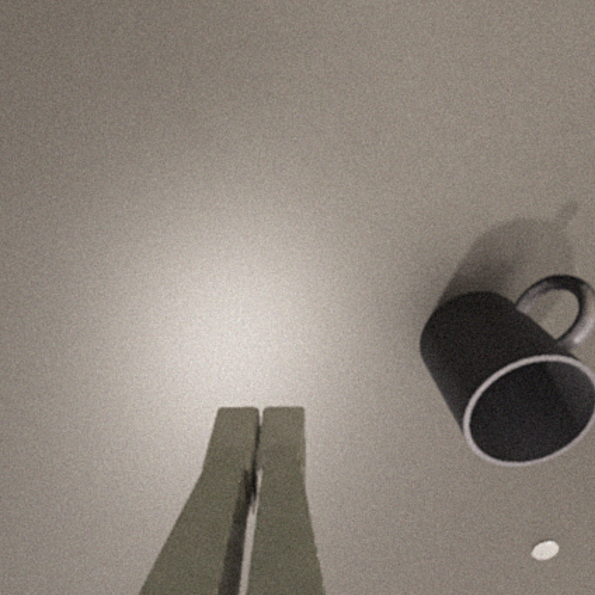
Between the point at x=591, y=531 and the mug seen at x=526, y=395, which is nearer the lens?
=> the mug seen at x=526, y=395
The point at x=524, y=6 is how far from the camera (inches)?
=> about 8.4 in
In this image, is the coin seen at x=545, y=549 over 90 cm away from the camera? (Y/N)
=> N
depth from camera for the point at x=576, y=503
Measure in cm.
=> about 39.1 cm
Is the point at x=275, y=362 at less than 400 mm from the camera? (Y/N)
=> Y
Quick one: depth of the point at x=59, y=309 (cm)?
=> about 28.3 cm
